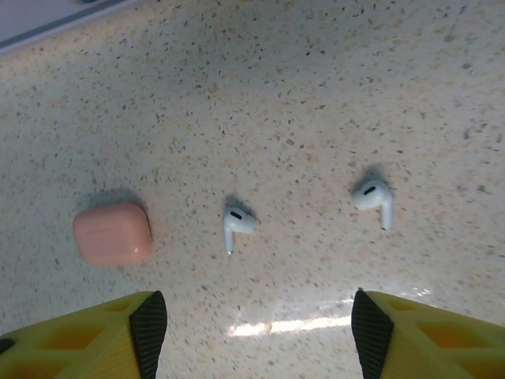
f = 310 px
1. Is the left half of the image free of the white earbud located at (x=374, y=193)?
yes
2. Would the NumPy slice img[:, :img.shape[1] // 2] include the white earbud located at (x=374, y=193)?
no
